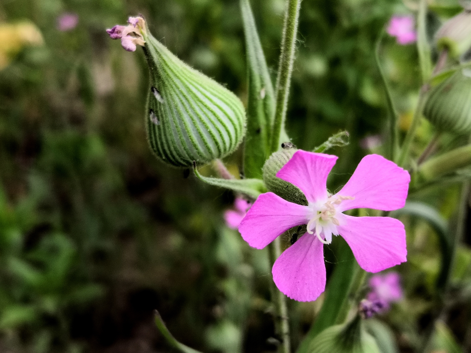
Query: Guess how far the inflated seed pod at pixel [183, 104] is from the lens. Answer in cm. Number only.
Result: 8.3
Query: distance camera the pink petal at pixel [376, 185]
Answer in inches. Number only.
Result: 2.9
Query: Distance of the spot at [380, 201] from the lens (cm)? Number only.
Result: 7.5
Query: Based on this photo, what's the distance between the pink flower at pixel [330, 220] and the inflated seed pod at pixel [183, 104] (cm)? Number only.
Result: 2.7
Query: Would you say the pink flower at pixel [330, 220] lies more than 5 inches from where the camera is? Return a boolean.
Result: false
